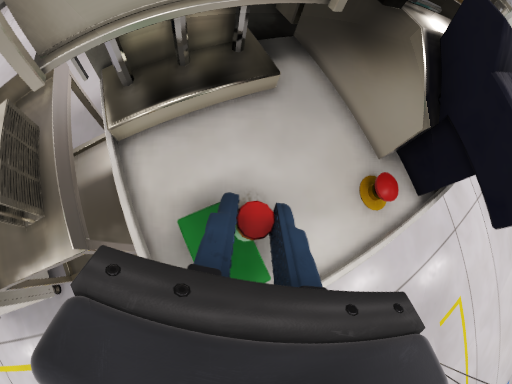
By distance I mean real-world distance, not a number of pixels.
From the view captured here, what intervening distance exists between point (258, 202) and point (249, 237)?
0.86 inches

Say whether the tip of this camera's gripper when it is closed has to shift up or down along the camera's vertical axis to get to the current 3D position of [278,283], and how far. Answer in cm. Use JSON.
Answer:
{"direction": "down", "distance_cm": 3.0}

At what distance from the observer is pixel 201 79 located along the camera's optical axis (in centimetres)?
26.1

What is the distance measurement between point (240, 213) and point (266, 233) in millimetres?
19

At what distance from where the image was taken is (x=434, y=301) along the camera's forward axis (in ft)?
3.670

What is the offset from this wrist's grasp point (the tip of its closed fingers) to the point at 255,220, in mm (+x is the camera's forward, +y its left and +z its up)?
(-18, -1, -4)

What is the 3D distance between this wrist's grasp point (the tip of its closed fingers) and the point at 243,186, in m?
0.120

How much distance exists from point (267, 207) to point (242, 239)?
1.87 inches

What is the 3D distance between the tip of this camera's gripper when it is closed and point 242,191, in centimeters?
11.7

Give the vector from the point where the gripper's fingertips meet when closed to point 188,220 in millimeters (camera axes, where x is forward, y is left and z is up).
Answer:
(61, 65, -15)

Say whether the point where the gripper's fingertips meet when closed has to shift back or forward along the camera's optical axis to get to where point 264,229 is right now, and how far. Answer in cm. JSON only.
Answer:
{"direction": "back", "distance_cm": 1.8}

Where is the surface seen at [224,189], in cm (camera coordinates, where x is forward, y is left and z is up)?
(26.6, 3.7, 0.3)

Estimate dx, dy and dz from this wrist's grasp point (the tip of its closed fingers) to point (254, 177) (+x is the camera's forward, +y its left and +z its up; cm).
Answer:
(12.3, 0.1, 3.0)

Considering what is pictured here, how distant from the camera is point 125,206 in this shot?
0.226 metres

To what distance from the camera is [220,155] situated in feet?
0.904

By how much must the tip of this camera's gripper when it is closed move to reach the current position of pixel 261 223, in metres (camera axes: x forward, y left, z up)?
(-0.018, -0.004, -0.006)

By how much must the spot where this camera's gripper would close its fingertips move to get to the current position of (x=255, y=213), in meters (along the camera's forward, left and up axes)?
(-0.017, -0.001, 0.000)

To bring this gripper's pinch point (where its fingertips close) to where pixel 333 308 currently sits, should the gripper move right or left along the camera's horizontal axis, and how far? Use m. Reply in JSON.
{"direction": "right", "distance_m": 0.024}

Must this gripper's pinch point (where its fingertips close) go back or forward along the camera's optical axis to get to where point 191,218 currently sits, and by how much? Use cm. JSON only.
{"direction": "forward", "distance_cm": 6.2}

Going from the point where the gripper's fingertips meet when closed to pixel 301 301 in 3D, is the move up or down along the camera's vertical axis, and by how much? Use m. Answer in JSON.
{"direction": "down", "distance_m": 0.019}
